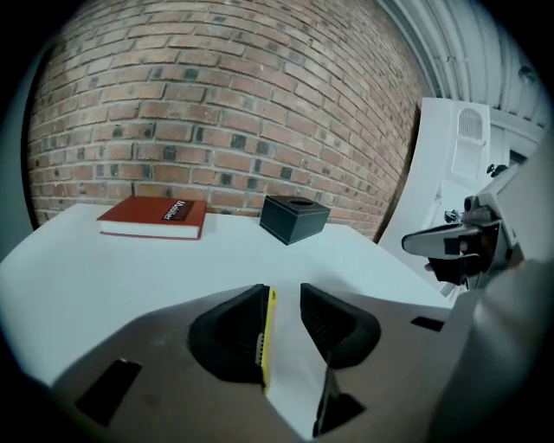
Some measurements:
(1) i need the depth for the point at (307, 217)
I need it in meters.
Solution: 0.334 meters.
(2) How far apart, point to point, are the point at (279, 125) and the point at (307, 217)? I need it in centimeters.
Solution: 29.9 centimeters.
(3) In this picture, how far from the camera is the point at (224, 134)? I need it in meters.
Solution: 0.310 meters.
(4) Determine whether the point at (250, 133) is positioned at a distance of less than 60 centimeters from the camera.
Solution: Yep.
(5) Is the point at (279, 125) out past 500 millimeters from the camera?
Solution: Nope.
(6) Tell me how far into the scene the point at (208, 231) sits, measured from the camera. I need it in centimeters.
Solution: 29.3 centimeters.
